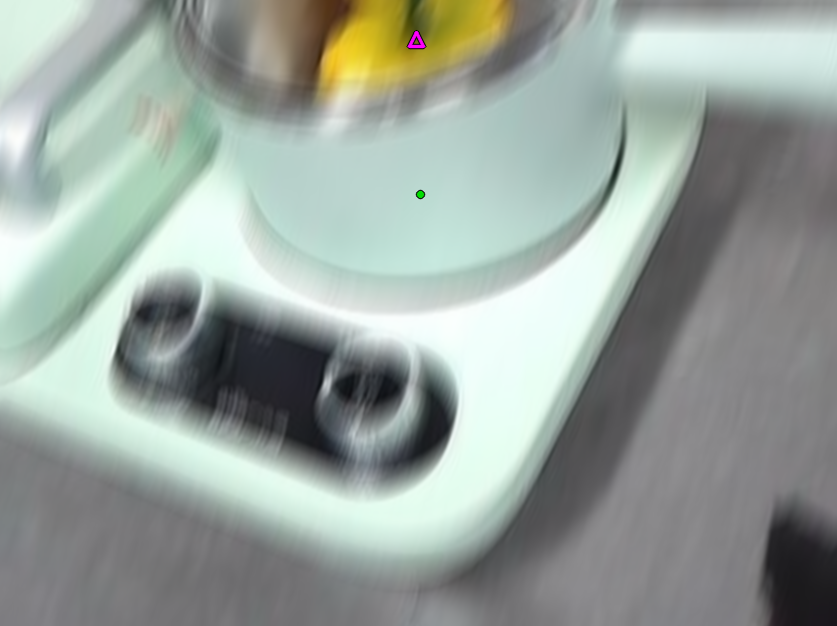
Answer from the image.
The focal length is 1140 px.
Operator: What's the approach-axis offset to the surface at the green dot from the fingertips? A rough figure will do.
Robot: 0.26 m.
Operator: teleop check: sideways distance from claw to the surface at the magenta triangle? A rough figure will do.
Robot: Right 0.03 m.
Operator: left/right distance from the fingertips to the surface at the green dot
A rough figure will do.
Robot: Right 0.03 m.
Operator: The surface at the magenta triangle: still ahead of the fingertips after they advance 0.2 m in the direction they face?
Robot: Yes.
